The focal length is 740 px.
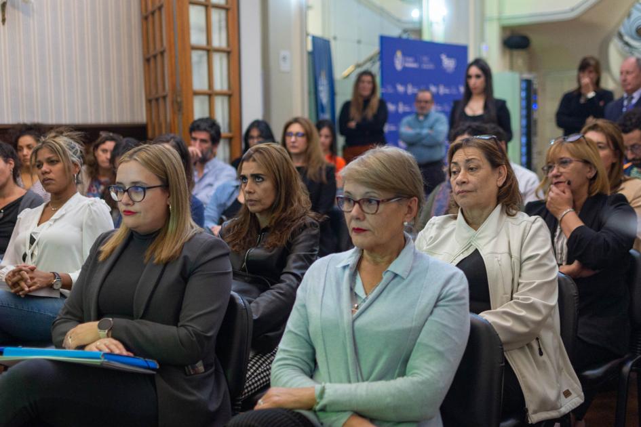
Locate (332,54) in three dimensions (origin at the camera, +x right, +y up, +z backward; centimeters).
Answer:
(14, 182, -846)

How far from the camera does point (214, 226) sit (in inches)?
143

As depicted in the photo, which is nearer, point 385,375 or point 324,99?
point 385,375

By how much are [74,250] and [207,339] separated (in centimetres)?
118

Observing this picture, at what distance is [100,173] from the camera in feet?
14.6

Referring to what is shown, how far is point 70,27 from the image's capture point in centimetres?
559

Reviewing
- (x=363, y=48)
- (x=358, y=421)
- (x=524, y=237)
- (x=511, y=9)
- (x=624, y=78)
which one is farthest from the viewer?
(x=511, y=9)

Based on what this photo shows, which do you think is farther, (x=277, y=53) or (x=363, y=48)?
(x=363, y=48)

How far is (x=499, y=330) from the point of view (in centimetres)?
204

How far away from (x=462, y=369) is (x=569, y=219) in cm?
113

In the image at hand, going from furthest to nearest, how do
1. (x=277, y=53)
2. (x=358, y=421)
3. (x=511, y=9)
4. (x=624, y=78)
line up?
1. (x=511, y=9)
2. (x=277, y=53)
3. (x=624, y=78)
4. (x=358, y=421)

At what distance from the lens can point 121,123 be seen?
5.89 meters

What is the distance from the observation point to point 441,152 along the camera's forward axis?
5.95 metres

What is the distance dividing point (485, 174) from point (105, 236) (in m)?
1.19

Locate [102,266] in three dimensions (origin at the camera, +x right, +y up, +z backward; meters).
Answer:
(-0.63, -0.15, -2.14)

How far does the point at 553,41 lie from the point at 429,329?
11.0 metres

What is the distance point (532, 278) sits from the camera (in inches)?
84.3

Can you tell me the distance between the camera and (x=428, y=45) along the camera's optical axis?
25.3 ft

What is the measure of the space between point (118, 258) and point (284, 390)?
732 millimetres

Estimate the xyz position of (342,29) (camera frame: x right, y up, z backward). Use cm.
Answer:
(26, 215, -866)

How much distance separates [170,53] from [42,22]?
0.95 meters

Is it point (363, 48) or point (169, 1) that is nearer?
point (169, 1)

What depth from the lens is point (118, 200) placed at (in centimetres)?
211
